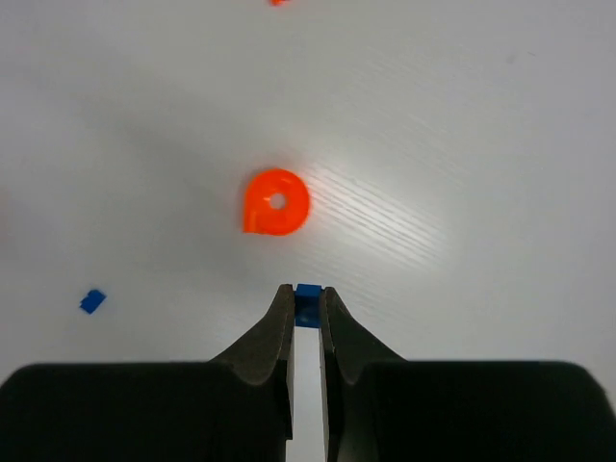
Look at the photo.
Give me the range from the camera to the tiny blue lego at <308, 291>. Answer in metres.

0.140 metres

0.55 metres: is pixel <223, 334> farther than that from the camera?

No

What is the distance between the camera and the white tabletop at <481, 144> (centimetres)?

29.3 centimetres

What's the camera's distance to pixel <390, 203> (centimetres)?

29.4 centimetres

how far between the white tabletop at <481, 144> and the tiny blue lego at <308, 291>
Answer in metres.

0.222 metres

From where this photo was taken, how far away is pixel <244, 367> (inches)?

2.8 inches

